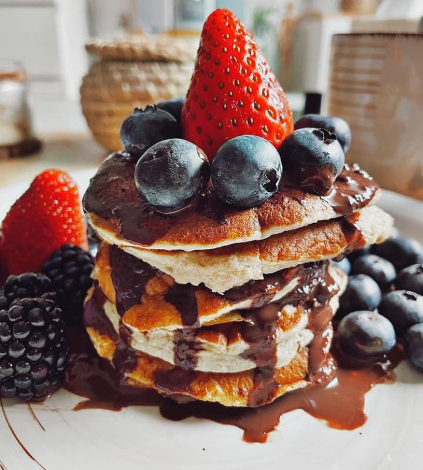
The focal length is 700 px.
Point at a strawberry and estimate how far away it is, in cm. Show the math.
Position in the image: (232, 89)
Edge pixels: (219, 9), (240, 134)
Size in pixels = √((240 − 219)² + (134 − 9)²) = 127 px
True size ≈ 3.0 cm
Depth = focal length × true size ÷ size in pixels = 700 × 3.0 ÷ 127 = 16.5 cm
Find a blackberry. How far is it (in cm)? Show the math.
Position in the image: (70, 279)
Edge pixels: (67, 244), (73, 322)
Size in pixels = √((73 − 67)² + (322 − 244)²) = 78 px
True size ≈ 2.3 cm
Depth = focal length × true size ÷ size in pixels = 700 × 2.3 ÷ 78 = 20.6 cm
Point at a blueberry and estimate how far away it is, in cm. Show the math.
Position in the image: (171, 174)
Edge pixels: (144, 196), (202, 150)
Size in pixels = √((202 − 144)² + (196 − 150)²) = 74 px
True size ≈ 1.6 cm
Depth = focal length × true size ÷ size in pixels = 700 × 1.6 ÷ 74 = 15.1 cm
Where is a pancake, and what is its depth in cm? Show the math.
Position in the image: (210, 214)
Edge pixels: (87, 214), (372, 202)
Size in pixels = √((372 − 87)² + (214 − 202)²) = 285 px
True size ≈ 6.6 cm
Depth = focal length × true size ÷ size in pixels = 700 × 6.6 ÷ 285 = 16.2 cm
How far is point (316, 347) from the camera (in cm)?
18.7
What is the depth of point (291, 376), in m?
0.182
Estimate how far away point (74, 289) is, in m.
0.205
